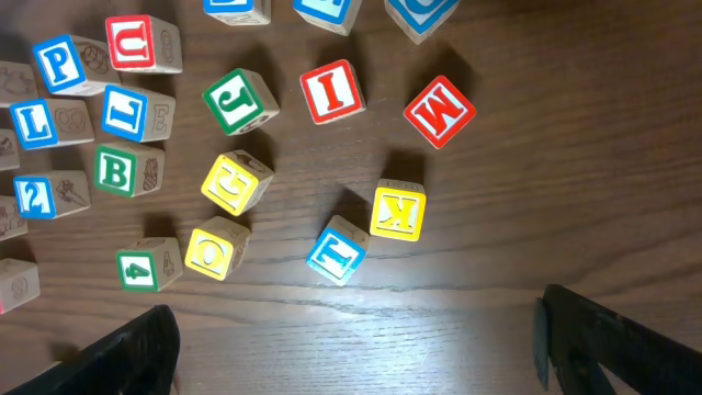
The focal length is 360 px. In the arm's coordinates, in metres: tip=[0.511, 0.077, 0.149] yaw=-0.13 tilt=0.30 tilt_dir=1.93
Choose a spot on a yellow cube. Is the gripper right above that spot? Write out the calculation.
Yellow cube: pixel (400, 198)
Going straight down, the gripper lands at: (377, 219)
Gap right in the picture: about 0.013 m
Gap up in the picture: about 0.013 m
Picture right, in the arm's axes = (cos(yaw), sin(yaw)) = (cos(-0.13), sin(-0.13)) = (0.992, -0.130)
Picture up, in the arm's axes = (-sin(yaw), cos(yaw)) = (0.130, 0.992)
Move = gap right * picture right + gap up * picture up = 0.013 * (0.992, -0.130) + 0.013 * (0.130, 0.992) = (0.015, 0.011) m
Goal = tip + move = (0.511, 0.077) + (0.015, 0.011) = (0.526, 0.088) m
Length of the move = sqrt(0.015^2 + 0.011^2) = 0.019 m
Lined up (within 0.02 m)? 0.019 < 0.02, so yes
